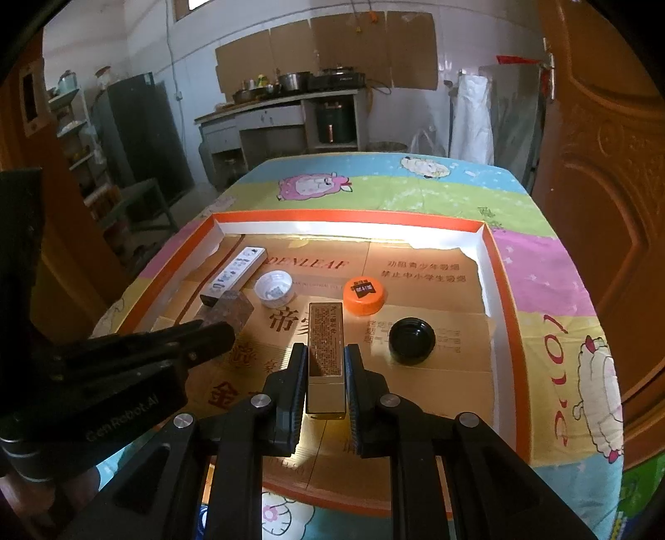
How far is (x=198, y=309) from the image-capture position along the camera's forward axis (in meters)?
0.207

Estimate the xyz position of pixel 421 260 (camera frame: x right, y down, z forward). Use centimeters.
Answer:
(8.4, -2.2, 21.9)

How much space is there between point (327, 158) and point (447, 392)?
1.541 feet

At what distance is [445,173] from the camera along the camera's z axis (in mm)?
369

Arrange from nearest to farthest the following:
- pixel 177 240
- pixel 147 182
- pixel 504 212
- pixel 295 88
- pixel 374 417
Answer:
1. pixel 374 417
2. pixel 504 212
3. pixel 177 240
4. pixel 147 182
5. pixel 295 88

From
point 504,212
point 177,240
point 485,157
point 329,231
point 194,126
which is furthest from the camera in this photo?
point 194,126

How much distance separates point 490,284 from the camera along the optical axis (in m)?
0.177

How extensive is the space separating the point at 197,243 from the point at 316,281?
0.149 m

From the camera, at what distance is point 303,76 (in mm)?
1231

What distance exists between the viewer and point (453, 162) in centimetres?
40.9

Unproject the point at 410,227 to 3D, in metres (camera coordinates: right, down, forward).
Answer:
(0.077, -0.053, 0.228)

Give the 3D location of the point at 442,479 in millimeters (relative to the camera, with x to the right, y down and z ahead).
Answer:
(55, 94, 87)

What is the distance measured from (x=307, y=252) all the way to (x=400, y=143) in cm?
182.4

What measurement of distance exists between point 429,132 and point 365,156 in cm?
91.3

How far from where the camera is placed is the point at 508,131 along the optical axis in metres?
0.960

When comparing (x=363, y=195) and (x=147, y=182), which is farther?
(x=147, y=182)

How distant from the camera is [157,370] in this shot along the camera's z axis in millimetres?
73

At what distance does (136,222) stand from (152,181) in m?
1.031

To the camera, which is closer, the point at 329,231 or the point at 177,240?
the point at 329,231

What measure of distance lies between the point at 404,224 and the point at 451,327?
0.108m

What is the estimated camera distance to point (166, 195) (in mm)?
2175

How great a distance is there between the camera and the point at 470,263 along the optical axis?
205 mm

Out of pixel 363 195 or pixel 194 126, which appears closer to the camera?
pixel 363 195
